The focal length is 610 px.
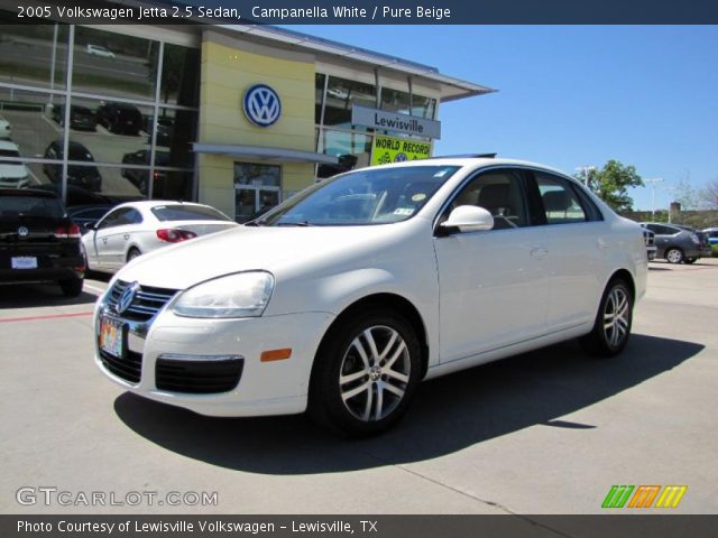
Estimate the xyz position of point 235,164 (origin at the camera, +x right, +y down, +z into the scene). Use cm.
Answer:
(-393, -333, 1939)

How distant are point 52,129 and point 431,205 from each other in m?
15.9

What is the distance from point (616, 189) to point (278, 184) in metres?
56.9

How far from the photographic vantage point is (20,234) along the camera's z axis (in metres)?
7.91

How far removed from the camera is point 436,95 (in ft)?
84.4

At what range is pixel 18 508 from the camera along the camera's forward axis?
2678 mm

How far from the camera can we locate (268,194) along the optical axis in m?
20.5

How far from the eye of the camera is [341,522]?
258 centimetres

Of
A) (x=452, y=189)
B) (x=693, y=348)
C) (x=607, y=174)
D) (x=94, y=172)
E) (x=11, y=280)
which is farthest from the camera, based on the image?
(x=607, y=174)

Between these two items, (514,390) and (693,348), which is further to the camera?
(693,348)

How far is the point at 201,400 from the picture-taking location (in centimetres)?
310

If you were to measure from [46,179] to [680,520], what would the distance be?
17436 mm

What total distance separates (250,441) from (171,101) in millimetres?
17411

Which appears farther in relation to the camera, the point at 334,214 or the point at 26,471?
the point at 334,214

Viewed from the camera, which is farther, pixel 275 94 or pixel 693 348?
pixel 275 94

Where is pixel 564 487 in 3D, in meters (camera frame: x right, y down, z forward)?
(0.99, 1.05, 2.93)

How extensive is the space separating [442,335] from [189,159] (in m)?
17.1

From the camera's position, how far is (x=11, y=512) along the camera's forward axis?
8.66ft

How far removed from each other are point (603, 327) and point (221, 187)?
15.4 m

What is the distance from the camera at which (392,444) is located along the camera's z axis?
3420 mm

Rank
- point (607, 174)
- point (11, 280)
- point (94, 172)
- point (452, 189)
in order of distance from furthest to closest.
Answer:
point (607, 174) → point (94, 172) → point (11, 280) → point (452, 189)

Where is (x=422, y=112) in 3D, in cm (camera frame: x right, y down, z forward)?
(266, -657, 2569)

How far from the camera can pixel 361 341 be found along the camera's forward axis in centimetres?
339
